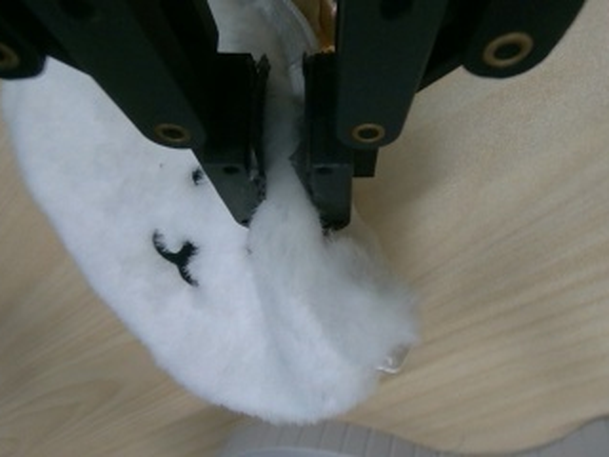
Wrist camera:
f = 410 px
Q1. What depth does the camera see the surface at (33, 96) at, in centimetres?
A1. 11.3 cm

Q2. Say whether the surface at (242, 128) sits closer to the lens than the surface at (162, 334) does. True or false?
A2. true

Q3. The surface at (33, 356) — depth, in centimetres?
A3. 23.9 cm

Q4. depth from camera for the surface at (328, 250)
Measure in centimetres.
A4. 9.7 cm

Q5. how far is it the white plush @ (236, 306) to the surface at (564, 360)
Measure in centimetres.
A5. 11.2 cm

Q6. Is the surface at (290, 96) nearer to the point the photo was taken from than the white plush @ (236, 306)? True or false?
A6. true

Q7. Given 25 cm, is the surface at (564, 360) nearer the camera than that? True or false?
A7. true

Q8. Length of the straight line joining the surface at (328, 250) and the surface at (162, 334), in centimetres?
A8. 8.7 cm

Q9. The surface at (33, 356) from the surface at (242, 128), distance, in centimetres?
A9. 23.2 cm

